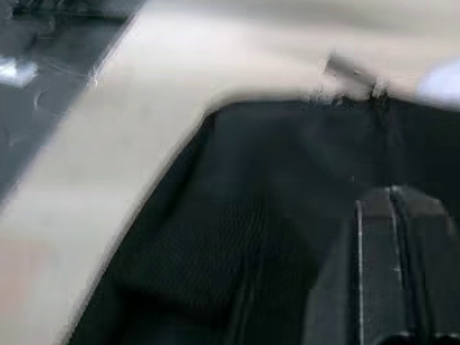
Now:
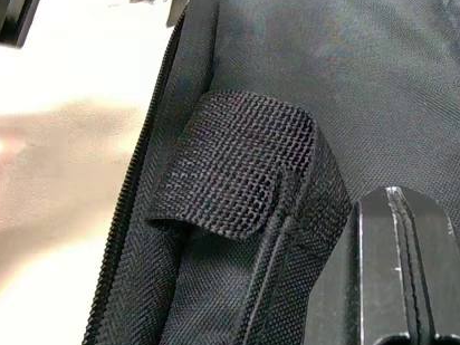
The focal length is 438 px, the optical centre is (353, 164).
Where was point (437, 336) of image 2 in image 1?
on the gripper
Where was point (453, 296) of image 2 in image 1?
on the gripper
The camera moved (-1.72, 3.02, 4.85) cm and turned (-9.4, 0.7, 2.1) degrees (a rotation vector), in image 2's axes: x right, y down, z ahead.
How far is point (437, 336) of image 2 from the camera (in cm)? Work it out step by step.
Match in image 1: it moves with the camera, so can't triangulate
Depth by eye ~ 5.5 cm
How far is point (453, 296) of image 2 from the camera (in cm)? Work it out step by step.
Match in image 1: it moves with the camera, so can't triangulate
Depth by eye ~ 6.0 cm
